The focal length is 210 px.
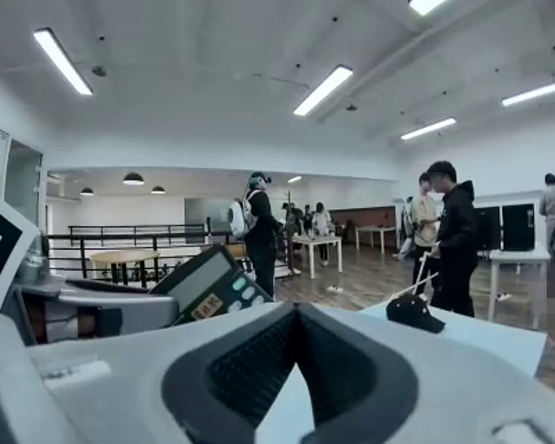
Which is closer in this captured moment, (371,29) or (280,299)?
(371,29)

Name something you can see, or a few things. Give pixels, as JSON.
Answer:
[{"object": "calculator", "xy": [211, 285]}]

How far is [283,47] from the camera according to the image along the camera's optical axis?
2344 millimetres

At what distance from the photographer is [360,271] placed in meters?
4.213

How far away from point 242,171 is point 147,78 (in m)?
2.368

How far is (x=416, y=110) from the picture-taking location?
3.402 m

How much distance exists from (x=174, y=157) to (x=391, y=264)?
505.1cm

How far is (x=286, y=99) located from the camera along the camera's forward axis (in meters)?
3.632

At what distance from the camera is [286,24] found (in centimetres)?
192.5

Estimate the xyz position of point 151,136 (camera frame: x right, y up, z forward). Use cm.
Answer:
(-218.8, 140.7, 316.6)

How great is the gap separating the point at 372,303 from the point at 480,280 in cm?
198.9

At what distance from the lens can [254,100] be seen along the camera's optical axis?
3.730 meters

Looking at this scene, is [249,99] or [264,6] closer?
[264,6]

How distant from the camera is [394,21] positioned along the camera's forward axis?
63.61 inches

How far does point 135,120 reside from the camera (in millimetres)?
3038

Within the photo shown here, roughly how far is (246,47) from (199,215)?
6077 millimetres

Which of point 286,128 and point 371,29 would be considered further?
point 286,128

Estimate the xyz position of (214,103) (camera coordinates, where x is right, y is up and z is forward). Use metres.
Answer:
(-1.225, 2.184, 3.489)
